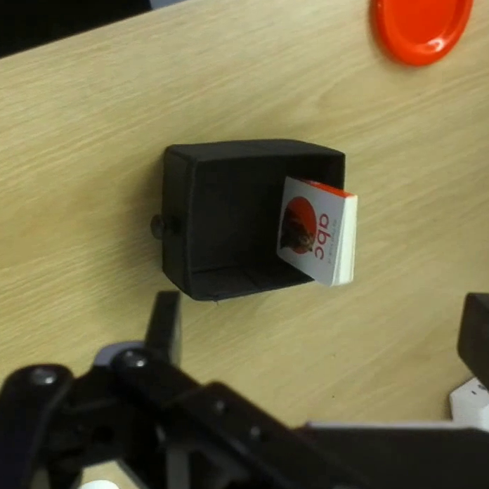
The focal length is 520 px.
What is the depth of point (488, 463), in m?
0.087
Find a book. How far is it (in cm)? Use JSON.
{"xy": [316, 231], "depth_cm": 51.8}
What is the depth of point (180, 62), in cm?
47.0
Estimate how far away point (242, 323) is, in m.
0.607
